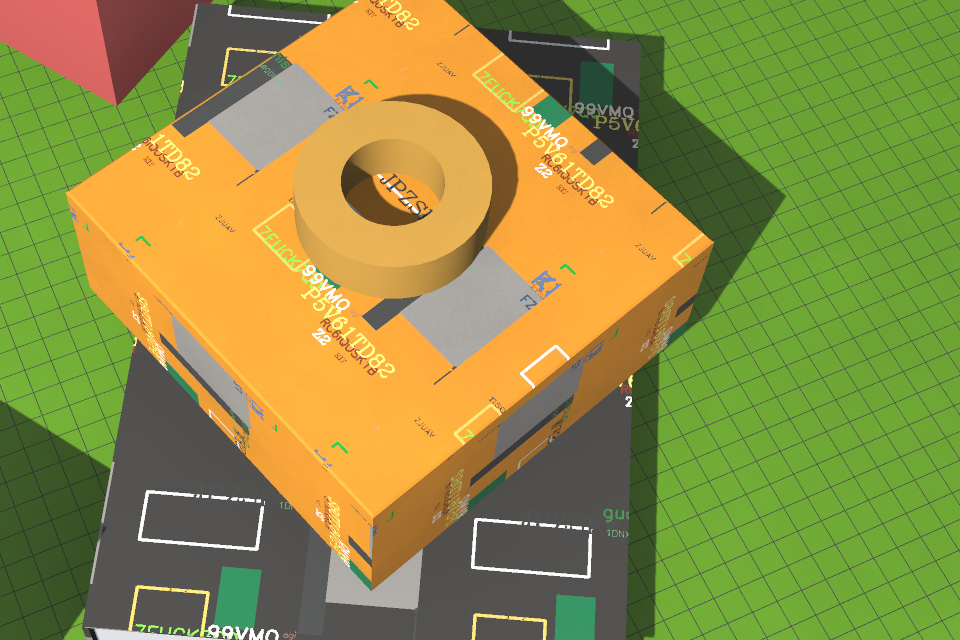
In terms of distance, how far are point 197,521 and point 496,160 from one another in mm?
151

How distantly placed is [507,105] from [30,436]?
20.0 centimetres

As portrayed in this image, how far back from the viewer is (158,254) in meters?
0.546

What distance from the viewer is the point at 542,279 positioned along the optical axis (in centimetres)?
55.0

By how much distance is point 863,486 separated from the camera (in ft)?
2.036

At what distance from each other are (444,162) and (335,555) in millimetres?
130

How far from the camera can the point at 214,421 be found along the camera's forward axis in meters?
0.585

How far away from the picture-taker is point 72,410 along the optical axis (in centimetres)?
61.6

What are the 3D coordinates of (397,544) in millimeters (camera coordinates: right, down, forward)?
(-25, 69, 544)

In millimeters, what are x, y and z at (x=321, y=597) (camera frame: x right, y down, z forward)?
(-50, 88, 559)

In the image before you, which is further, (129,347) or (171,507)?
(129,347)

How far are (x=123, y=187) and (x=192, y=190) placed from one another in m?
0.022

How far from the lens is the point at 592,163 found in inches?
22.54

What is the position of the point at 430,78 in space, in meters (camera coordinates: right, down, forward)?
(-0.016, -0.080, 0.585)

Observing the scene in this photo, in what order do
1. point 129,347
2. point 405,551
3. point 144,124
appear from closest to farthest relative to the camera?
point 405,551
point 129,347
point 144,124

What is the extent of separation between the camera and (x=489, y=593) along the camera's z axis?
22.16 inches

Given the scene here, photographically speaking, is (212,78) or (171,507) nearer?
(171,507)

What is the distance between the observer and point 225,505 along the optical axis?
1.876 feet

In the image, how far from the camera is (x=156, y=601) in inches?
21.84

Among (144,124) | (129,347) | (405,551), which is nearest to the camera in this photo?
(405,551)

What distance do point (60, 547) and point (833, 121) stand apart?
337 millimetres

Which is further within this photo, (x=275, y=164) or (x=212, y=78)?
(x=212, y=78)

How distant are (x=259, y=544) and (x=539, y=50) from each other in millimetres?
223
